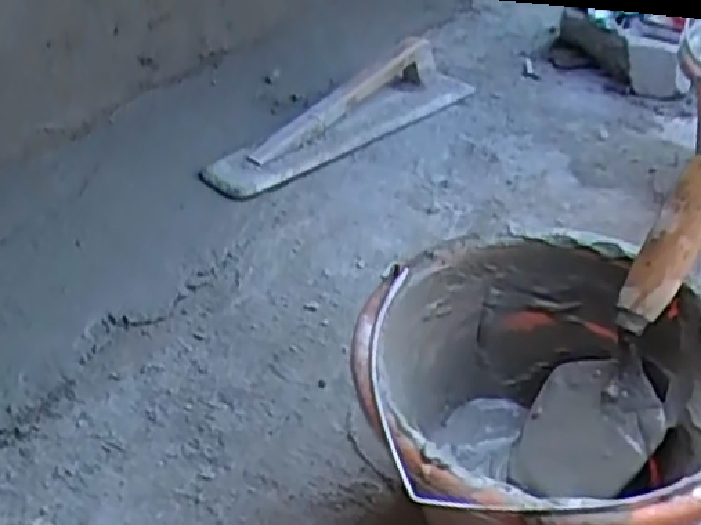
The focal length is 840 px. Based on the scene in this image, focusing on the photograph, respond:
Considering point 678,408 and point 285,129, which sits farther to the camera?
point 285,129

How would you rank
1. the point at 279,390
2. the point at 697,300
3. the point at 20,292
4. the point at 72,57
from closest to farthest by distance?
the point at 697,300 → the point at 279,390 → the point at 20,292 → the point at 72,57

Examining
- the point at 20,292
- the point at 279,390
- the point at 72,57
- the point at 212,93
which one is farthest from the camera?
the point at 212,93

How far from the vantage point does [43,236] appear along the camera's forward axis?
2.866 ft

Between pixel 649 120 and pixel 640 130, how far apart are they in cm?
2.3

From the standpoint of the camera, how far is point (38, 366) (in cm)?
74.0

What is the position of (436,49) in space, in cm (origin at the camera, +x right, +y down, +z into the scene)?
(12.3, -30.7, 121.6)

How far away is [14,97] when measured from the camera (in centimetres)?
94.0

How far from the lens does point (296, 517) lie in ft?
2.02

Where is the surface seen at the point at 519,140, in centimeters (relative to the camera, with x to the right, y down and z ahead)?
(21.1, -15.3, 106.3)

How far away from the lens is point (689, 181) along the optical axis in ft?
1.85

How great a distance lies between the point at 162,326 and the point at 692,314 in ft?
1.52

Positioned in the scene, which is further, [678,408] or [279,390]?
[279,390]

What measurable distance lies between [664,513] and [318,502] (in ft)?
0.88

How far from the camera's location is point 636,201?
0.96m

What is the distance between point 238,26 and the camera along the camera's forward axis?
1.18 meters

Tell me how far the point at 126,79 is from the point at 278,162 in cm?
26.8

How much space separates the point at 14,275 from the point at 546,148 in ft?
2.14

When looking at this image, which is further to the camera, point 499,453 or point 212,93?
point 212,93

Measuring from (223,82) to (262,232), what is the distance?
0.35 metres

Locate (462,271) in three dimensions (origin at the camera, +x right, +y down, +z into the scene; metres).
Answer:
(0.081, 0.007, 0.616)

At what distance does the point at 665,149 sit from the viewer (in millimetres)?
1050

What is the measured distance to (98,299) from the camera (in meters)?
0.81
